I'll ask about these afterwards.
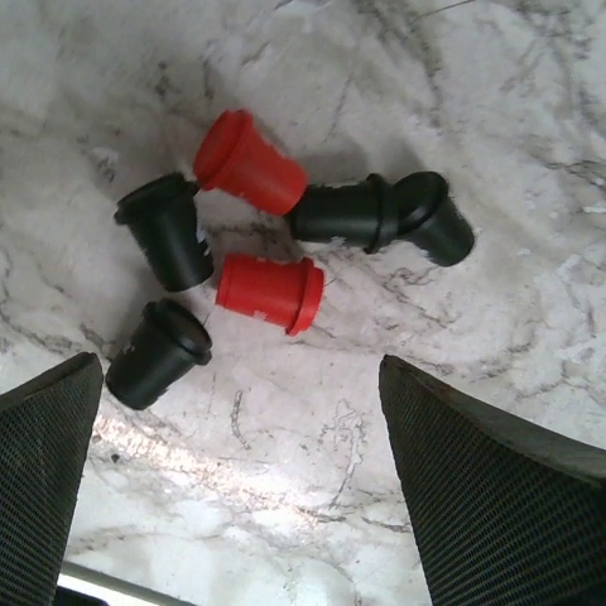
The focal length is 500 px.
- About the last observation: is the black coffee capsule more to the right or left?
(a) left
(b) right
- (a) left
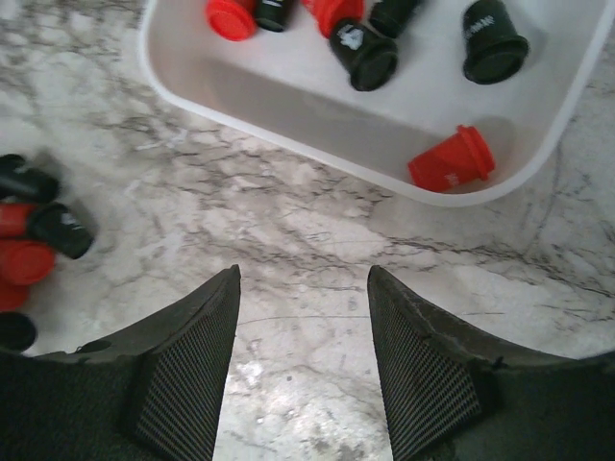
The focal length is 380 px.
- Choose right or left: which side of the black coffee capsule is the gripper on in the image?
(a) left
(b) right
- (a) left
